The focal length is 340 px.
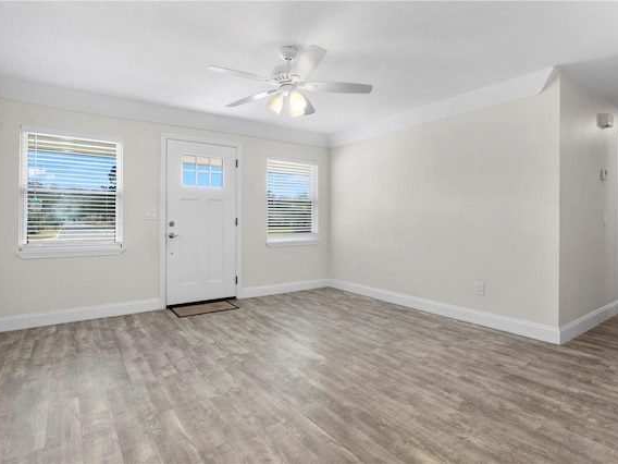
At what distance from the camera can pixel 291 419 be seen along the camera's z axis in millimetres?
2011

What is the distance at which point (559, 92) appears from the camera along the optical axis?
326cm

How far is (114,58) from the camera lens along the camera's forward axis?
3.00 metres

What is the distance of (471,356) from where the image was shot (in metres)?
2.97

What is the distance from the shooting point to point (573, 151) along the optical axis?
3.47 meters

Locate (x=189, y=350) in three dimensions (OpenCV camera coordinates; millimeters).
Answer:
(-1072, 1060, 3058)

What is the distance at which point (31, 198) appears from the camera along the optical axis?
360cm

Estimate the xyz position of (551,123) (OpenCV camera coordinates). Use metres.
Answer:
(2.29, -1.02, 3.32)

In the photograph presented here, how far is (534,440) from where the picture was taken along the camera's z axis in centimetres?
185

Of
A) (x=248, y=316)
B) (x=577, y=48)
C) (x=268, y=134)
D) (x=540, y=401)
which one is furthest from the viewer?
(x=268, y=134)

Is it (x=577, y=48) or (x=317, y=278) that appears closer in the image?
(x=577, y=48)

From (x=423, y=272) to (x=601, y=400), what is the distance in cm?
229

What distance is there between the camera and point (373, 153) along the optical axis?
16.9 feet

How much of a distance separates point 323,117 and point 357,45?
2.03 meters

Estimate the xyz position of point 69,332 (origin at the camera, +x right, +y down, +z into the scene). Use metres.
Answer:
(-2.46, 1.03, 3.46)

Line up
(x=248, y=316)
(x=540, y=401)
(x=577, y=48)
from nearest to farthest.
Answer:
(x=540, y=401), (x=577, y=48), (x=248, y=316)

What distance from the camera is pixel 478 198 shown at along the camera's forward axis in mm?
3909

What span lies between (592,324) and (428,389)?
8.62 ft

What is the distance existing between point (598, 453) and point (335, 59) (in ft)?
10.4

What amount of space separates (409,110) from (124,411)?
14.4ft

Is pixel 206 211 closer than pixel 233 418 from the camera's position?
No

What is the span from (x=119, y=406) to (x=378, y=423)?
1.59m

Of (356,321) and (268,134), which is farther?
(268,134)
